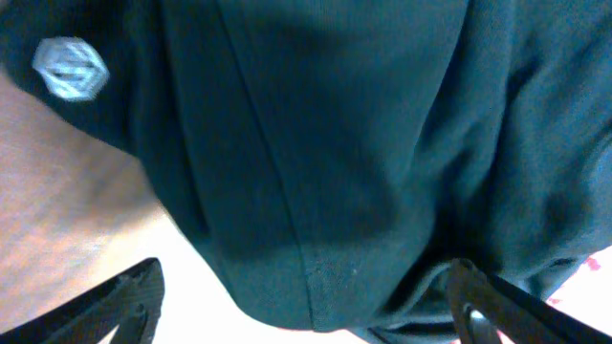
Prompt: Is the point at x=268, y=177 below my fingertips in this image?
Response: no

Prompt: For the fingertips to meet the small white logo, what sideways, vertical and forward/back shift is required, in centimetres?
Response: 7.4 cm to the left, 6.2 cm up, 3.0 cm forward

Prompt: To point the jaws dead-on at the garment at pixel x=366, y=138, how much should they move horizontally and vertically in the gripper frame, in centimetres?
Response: 2.3 cm to the right, 3.4 cm up

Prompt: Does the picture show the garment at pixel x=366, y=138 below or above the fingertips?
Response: above

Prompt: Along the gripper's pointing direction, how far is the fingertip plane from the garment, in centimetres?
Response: 3.8 cm

